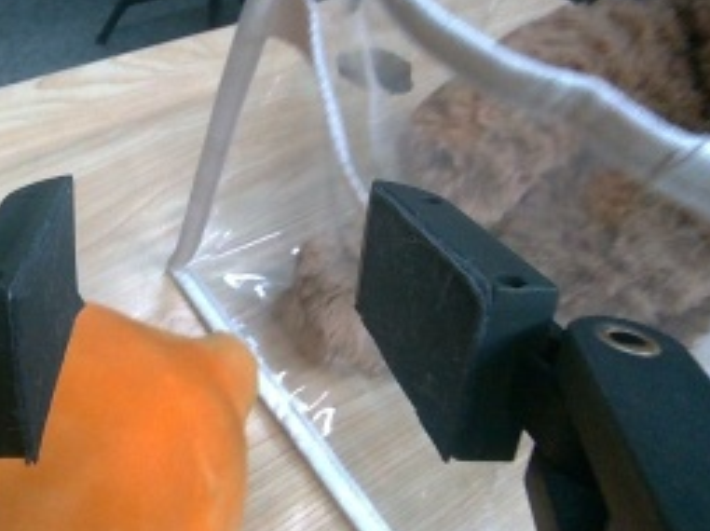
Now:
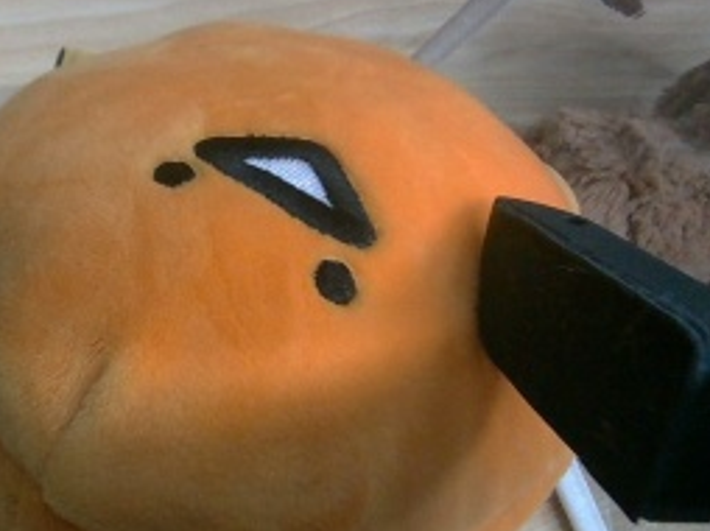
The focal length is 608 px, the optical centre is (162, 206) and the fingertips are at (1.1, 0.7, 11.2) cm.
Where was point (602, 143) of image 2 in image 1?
[332, 266]
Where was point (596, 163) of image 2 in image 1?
[329, 284]
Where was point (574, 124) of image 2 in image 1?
[314, 253]
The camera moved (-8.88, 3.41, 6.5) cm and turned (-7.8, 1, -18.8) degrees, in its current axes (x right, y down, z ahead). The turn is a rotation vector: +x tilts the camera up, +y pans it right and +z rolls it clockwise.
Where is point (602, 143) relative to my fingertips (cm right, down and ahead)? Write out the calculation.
Same point in image 1: (332, 266)
Lens distortion: small
Corrected for the turn = (332, 266) rotated by (7.8, -1, 18.8) degrees = (305, 234)
Parallax in x = 305 − 602 = -297 px
Pixels from centre = 305 − 162 = 143 px
Depth = (focal length × move right − pixels from centre × move ahead) / parallax = (608 × (-8.88) − 143 × 6.5) / (-297) = (-5399.04 − 929.5) / (-297) = -6328.54 / (-297) = 21.3 cm
Right of the camera ≈ 15.6 cm
Down from the camera ≈ -2.2 cm
Offset = (right, down, depth) − fingertips = (15.6, -2.2, 21.3) − (1.1, 0.7, 11.2) = (14.5, -2.9, 10.1) cm
Is that point where the fingertips would close? no
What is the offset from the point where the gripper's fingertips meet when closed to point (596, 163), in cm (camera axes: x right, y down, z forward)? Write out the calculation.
Same point in image 1: (329, 284)
Lens distortion: small
Corrected for the turn = (329, 284) rotated by (7.8, -1, 18.8) degrees = (296, 249)
Parallax in x = 296 − 596 = -300 px
Pixels from centre = 296 − 162 = 134 px
Depth = (focal length × move right − pixels from centre × move ahead) / parallax = (608 × (-8.88) − 134 × 6.5) / (-300) = (-5399.04 − 871) / (-300) = -6270.04 / (-300) = 20.9 cm
Right of the camera ≈ 15.1 cm
Down from the camera ≈ -1.5 cm
Offset = (right, down, depth) − fingertips = (15.1, -1.5, 20.9) − (1.1, 0.7, 11.2) = (14.0, -2.2, 9.7) cm
Is that point where the fingertips would close? no
